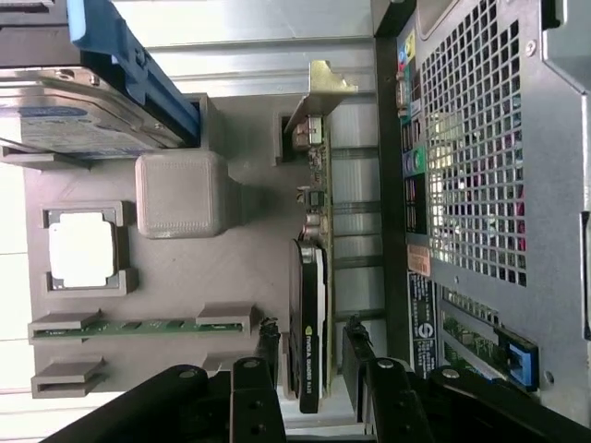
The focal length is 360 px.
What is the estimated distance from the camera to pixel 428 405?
94 mm

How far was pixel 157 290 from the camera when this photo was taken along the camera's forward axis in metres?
0.259

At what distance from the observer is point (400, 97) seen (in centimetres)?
23.6

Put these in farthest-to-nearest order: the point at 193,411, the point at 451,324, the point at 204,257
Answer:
1. the point at 204,257
2. the point at 451,324
3. the point at 193,411

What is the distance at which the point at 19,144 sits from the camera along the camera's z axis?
7.61 inches

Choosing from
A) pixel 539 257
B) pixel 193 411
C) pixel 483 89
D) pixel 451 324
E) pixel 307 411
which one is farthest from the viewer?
pixel 451 324

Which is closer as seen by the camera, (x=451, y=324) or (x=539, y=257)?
(x=539, y=257)

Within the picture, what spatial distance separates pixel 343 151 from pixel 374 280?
0.097 m

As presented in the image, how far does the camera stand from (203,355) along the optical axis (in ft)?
0.853

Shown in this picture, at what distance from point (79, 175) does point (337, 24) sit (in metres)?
0.212

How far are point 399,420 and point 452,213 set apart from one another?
0.126 metres

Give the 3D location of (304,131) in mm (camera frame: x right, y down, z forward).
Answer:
(5, -52, 199)

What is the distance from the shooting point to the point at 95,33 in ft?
0.330

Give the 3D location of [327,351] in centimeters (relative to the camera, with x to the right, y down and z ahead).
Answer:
(1.7, 6.5, 18.9)

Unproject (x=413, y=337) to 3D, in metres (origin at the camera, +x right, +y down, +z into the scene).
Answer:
(0.083, 0.078, 0.253)

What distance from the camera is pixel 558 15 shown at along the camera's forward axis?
112 mm

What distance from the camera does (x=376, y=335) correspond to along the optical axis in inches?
10.56

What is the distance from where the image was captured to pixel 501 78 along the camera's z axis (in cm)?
13.2

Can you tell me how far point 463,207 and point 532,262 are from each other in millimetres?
55

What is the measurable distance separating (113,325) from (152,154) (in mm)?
176

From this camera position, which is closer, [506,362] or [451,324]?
[506,362]

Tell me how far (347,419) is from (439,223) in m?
0.169
